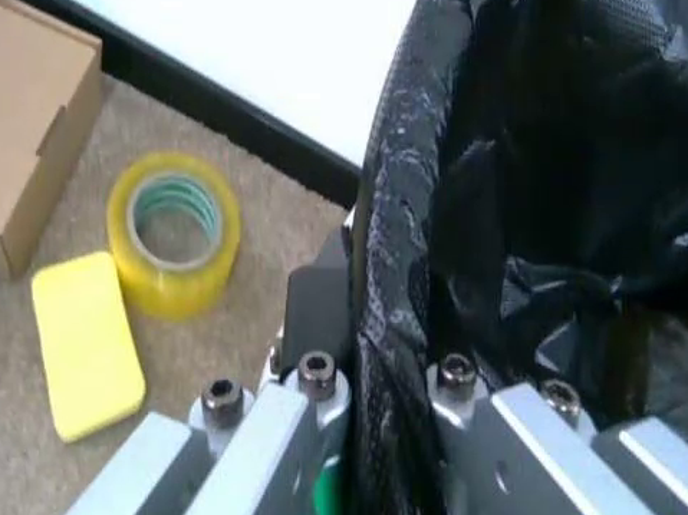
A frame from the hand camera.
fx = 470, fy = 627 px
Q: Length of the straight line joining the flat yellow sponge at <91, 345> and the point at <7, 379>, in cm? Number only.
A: 6.7
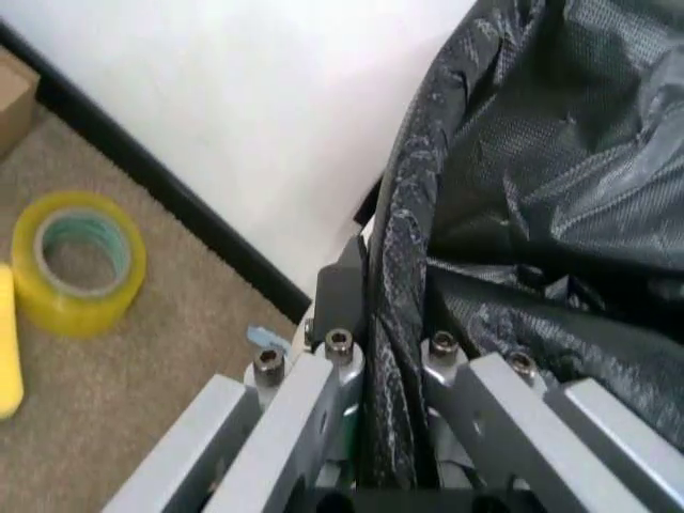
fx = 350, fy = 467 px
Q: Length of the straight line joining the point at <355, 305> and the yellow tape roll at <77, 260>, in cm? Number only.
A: 43.3
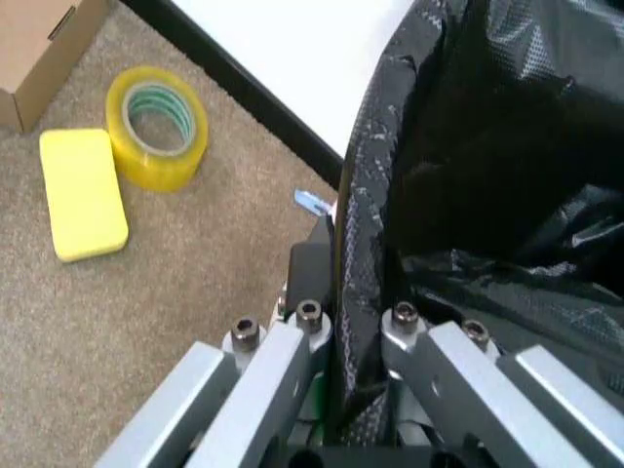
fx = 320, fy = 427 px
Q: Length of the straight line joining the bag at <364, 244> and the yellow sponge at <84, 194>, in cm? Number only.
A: 36.5
